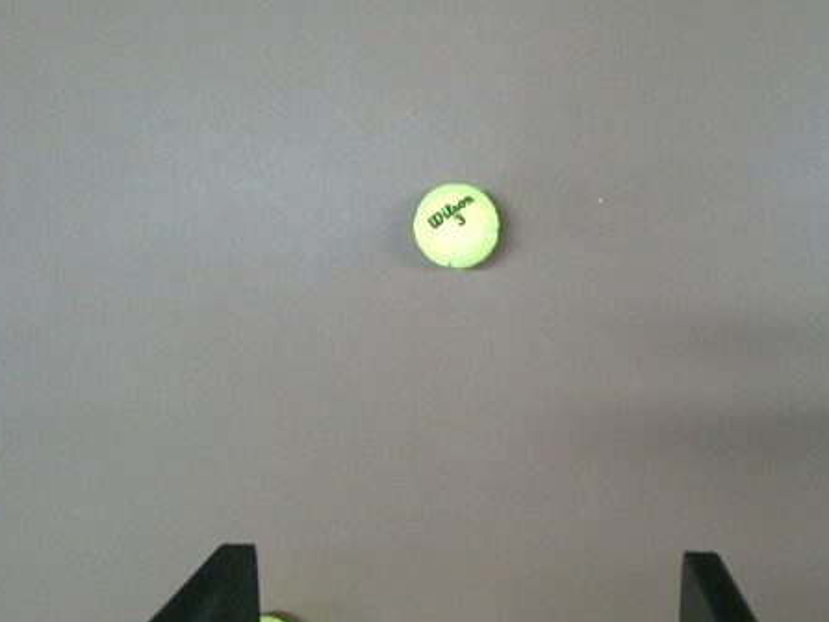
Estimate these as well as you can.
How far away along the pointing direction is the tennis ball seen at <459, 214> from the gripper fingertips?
That'd be 409 mm.

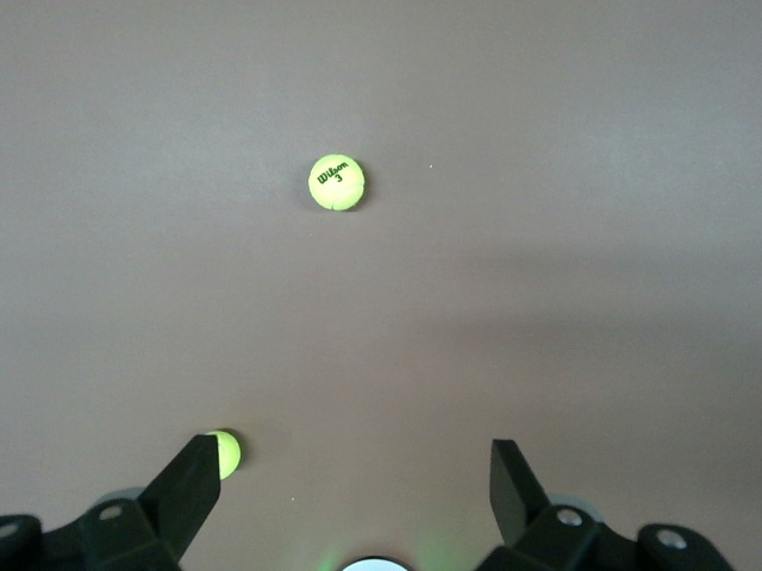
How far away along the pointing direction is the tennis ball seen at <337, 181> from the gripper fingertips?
That'd be 401 mm.

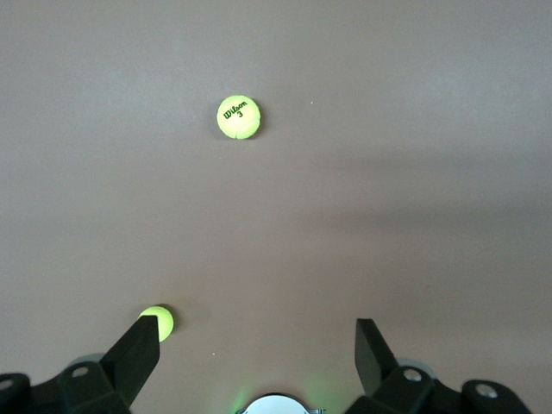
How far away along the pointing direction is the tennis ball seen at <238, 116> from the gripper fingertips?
That'd be 363 mm.

